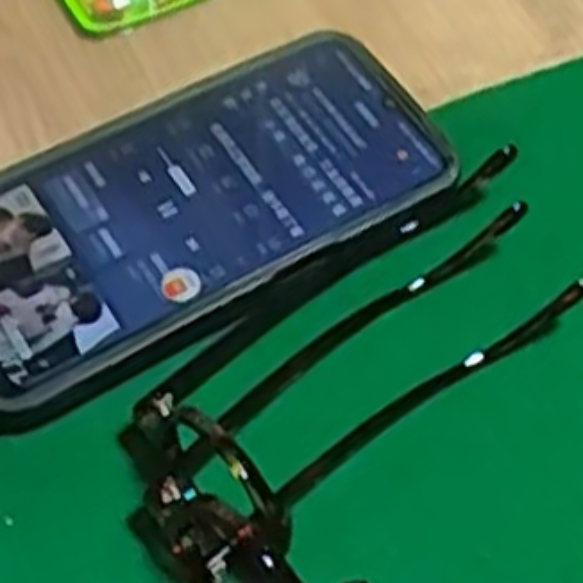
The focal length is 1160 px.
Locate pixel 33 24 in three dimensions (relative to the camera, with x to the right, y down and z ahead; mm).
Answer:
(-94, -98, 438)

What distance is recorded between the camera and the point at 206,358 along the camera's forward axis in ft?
1.136

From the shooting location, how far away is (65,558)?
320 millimetres

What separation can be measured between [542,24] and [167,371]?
20.4 centimetres

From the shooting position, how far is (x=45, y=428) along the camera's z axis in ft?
1.116

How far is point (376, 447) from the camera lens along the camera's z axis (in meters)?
0.332

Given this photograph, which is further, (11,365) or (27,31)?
(27,31)

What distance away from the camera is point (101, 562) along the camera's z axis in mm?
319

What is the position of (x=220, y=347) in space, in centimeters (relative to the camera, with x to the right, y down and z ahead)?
(-2.1, 1.7, 35.0)

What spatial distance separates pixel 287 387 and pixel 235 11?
0.176 m

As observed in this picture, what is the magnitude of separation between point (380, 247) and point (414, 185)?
25 mm

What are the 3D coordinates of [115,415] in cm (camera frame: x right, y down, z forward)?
(-5.0, 3.6, 34.3)

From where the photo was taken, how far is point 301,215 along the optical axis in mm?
367

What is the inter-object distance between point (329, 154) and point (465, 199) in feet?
0.153

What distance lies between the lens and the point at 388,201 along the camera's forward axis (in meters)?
0.372

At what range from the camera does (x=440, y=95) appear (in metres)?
0.420

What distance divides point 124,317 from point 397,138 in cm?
10.8

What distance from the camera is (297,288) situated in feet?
1.189

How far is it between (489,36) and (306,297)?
140mm
